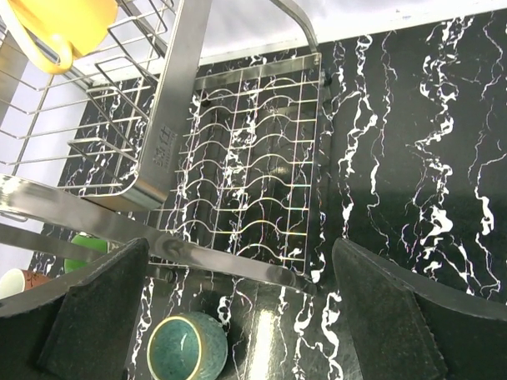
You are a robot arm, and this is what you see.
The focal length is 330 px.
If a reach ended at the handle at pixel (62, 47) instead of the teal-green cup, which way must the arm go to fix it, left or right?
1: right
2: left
1
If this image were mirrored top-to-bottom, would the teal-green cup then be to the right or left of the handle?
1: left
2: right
2
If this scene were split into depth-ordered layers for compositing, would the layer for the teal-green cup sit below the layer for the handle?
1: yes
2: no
1
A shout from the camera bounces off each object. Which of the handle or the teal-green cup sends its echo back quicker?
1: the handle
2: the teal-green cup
1
